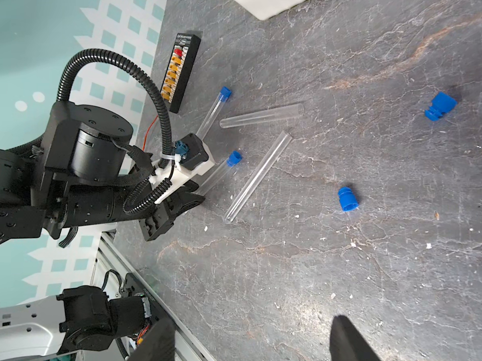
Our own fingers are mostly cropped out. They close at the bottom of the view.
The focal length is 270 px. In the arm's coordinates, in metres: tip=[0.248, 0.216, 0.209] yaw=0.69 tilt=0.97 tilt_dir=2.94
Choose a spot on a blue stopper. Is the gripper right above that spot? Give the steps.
Blue stopper: pixel (443, 103)
Going straight down, the gripper lands at: (403, 292)
Gap right in the picture: about 0.050 m
Gap up in the picture: about 0.145 m
Picture right, in the arm's axes = (cos(yaw), sin(yaw)) = (cos(0.69), sin(0.69)) = (0.771, 0.637)
Picture up, in the arm's axes = (-sin(yaw), cos(yaw)) = (-0.637, 0.771)
Move = gap right * picture right + gap up * picture up = 0.050 * (0.771, 0.637) + 0.145 * (-0.637, 0.771) = (-0.054, 0.144) m
Target = tip + move = (0.248, 0.216) + (-0.054, 0.144) = (0.194, 0.360) m
Length of the move = sqrt((-0.054)^2 + 0.144^2) = 0.154 m
Lined up (within 0.02 m)? 0.154 >= 0.02, so no
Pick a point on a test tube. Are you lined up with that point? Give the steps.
Test tube: pixel (285, 137)
Going straight down, the gripper lands at: (403, 292)
Gap right in the picture: about -0.118 m
Gap up in the picture: about 0.168 m
Picture right, in the arm's axes = (cos(yaw), sin(yaw)) = (cos(0.69), sin(0.69)) = (0.771, 0.637)
Picture up, in the arm's axes = (-sin(yaw), cos(yaw)) = (-0.637, 0.771)
Move = gap right * picture right + gap up * picture up = -0.118 * (0.771, 0.637) + 0.168 * (-0.637, 0.771) = (-0.198, 0.054) m
Target = tip + move = (0.248, 0.216) + (-0.198, 0.054) = (0.050, 0.270) m
Length of the move = sqrt((-0.198)^2 + 0.054^2) = 0.205 m
Lined up (within 0.02 m)? 0.205 >= 0.02, so no
